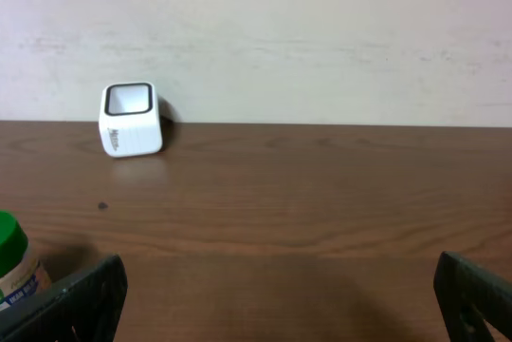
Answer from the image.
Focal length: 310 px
Looking at the gripper, is the green-lidded jar seen at (11,276) off to its left or its right? Reply in plain English. Answer: Relative to my fingers, the green-lidded jar seen at (11,276) is on my left.
Tell me the along-axis distance from the gripper's tips to the green-lidded jar seen at (11,276). Answer in millimetres. Reply in plain English. Answer: In the gripper's forward direction, the gap from the tips to the green-lidded jar seen at (11,276) measures 88 millimetres.
